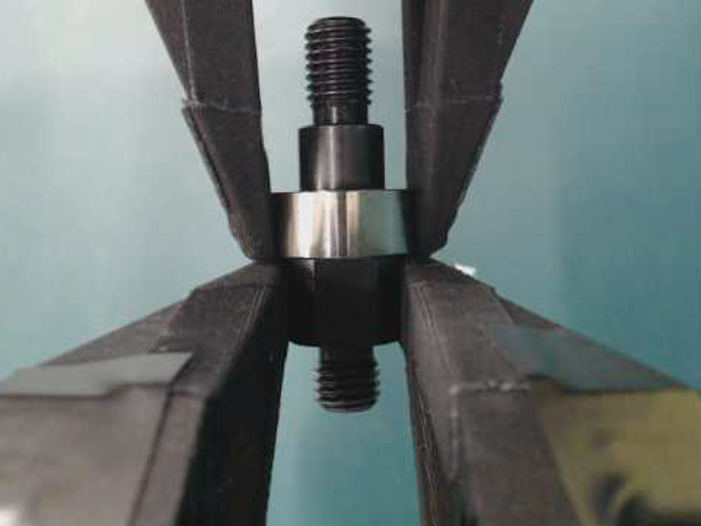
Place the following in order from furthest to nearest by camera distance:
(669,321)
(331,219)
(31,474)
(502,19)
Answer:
(669,321), (331,219), (502,19), (31,474)

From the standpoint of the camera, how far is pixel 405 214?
155 mm

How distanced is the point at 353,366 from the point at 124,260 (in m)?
0.134

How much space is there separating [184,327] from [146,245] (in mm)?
171

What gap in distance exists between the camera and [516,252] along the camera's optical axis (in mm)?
260

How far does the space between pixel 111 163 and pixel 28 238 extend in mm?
32

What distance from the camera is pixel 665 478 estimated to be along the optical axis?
66 mm

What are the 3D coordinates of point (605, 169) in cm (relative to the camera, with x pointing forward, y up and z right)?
(26.6, 2.6, 7.2)

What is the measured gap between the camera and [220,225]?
273 mm

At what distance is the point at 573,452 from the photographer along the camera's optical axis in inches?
2.72

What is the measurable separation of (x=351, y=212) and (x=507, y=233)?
0.393ft

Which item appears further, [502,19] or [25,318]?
[25,318]

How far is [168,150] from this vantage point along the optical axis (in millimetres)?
283

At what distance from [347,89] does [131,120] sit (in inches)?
5.84

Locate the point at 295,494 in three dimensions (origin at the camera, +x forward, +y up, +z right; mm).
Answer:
(245, -60, -14)

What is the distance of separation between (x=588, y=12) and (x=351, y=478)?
155mm

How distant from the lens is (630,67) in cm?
27.6

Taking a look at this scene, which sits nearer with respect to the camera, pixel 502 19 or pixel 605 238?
pixel 502 19

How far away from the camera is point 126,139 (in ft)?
0.939

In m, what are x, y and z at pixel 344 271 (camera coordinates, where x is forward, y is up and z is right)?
(0.151, -0.001, -0.001)

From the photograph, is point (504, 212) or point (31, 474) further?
point (504, 212)

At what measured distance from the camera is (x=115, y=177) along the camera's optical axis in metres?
0.282

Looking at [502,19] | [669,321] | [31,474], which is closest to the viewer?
[31,474]
